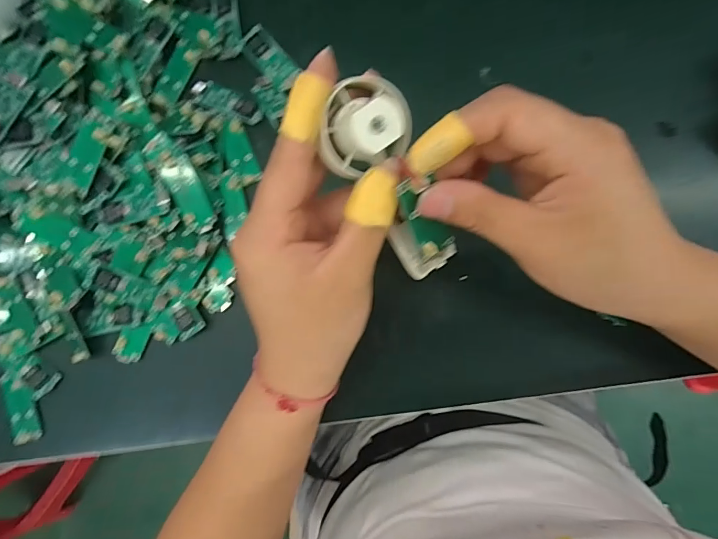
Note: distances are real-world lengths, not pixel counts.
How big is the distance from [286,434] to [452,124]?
0.163 metres

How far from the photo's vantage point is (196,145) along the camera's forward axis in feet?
0.905

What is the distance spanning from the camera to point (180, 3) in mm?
283

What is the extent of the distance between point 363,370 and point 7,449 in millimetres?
258

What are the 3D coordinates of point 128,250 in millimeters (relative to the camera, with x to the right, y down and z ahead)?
(-150, -12, 264)

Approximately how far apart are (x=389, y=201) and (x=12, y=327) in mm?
290

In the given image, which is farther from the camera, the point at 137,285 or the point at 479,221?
the point at 137,285

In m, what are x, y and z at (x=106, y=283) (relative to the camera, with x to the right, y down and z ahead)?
(-0.165, 0.009, 0.265)

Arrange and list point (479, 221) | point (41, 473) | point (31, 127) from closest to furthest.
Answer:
point (479, 221), point (31, 127), point (41, 473)

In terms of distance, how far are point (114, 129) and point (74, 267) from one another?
3.71 inches

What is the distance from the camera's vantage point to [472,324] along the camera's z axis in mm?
319

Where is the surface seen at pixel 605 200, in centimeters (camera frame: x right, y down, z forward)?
(9.0, -2.5, 14.8)

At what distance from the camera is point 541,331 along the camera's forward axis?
0.983 ft

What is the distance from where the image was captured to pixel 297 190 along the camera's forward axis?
0.522 feet

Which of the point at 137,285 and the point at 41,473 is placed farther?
the point at 41,473

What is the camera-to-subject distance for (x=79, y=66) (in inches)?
10.01

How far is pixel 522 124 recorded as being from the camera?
0.143 m

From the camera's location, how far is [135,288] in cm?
27.2

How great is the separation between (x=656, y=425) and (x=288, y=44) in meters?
0.463

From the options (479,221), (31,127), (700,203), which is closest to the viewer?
(479,221)

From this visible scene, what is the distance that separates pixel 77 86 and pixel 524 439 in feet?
1.280

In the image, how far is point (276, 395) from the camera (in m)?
0.191

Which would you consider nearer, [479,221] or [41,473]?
[479,221]
